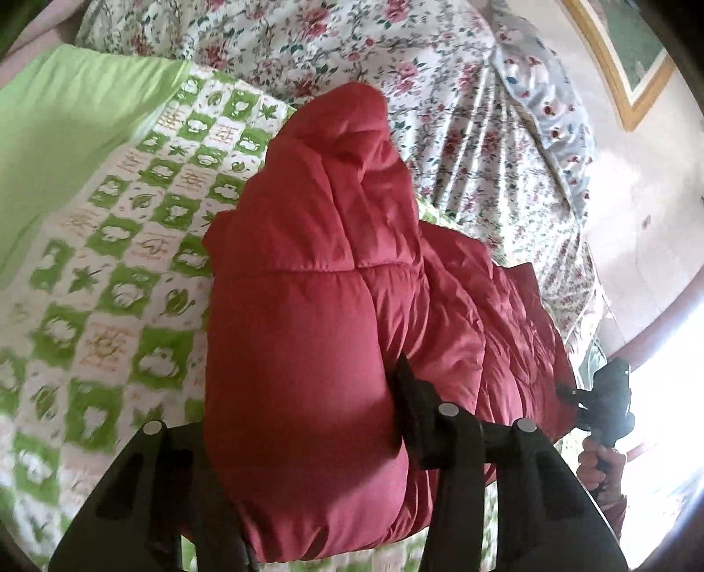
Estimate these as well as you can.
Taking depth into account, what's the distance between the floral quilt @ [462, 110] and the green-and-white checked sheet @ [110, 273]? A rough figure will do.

around 47 cm

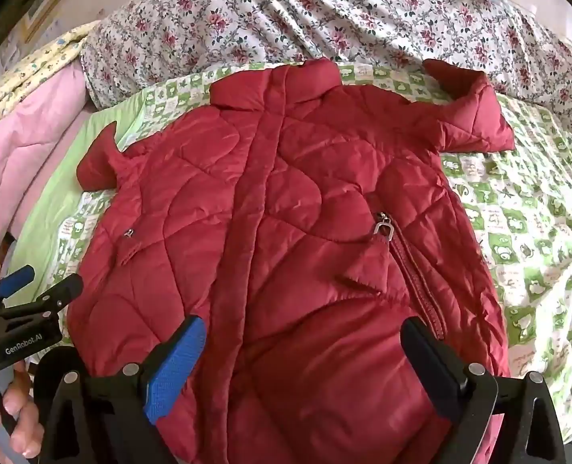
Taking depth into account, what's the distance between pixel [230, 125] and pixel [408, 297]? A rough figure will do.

around 36 cm

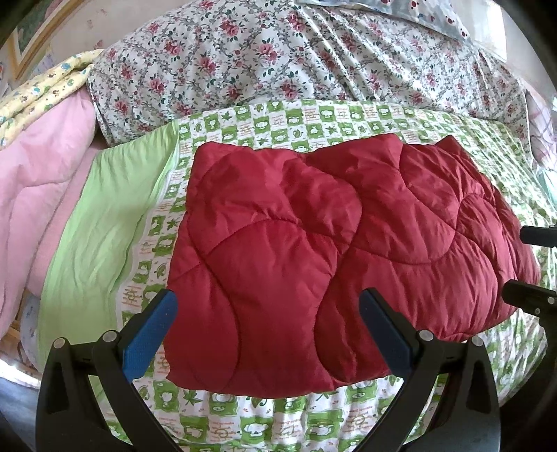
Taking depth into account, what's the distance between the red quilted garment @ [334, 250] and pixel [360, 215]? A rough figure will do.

around 5 cm

